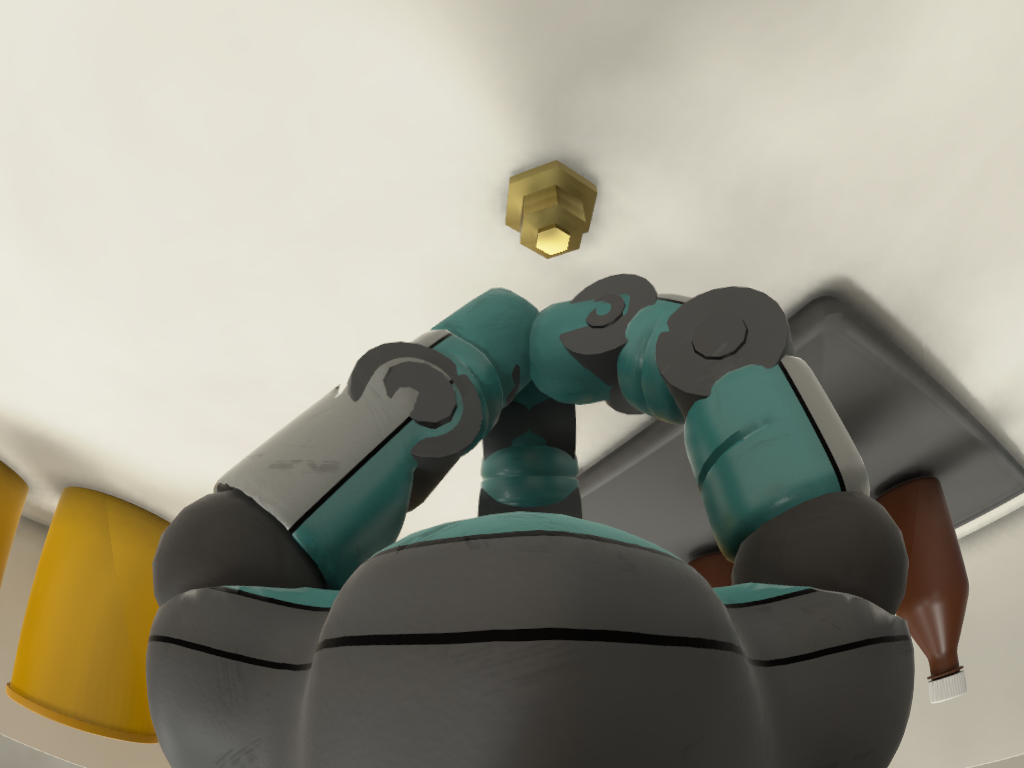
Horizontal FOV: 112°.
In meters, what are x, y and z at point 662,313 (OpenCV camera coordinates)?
(0.026, -0.012, 0.089)

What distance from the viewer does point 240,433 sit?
27.4 cm

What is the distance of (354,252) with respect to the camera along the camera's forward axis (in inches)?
6.69

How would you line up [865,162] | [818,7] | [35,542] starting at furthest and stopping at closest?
1. [35,542]
2. [865,162]
3. [818,7]

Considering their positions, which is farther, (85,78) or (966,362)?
(966,362)

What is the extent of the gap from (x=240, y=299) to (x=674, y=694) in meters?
0.20

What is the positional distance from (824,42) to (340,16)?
0.13m

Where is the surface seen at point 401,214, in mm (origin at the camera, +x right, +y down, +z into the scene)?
(-35, -54, 157)

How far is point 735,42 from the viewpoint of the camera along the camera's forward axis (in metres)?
0.11

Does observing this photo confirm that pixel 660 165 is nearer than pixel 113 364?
Yes

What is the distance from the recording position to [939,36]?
90 millimetres

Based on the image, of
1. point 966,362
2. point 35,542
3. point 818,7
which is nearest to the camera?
point 818,7

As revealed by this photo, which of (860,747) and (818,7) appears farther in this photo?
(818,7)

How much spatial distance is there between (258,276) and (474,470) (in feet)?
0.56

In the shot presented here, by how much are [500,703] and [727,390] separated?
0.191 ft

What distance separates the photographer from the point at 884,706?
0.124 ft

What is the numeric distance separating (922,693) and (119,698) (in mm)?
937

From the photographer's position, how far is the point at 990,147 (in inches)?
4.49

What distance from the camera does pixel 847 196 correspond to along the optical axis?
0.14m

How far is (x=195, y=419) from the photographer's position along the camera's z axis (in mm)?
263

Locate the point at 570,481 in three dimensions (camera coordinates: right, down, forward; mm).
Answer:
(13, 22, 116)

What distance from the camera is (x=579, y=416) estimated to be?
0.25m

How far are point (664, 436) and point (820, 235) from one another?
12.0 centimetres
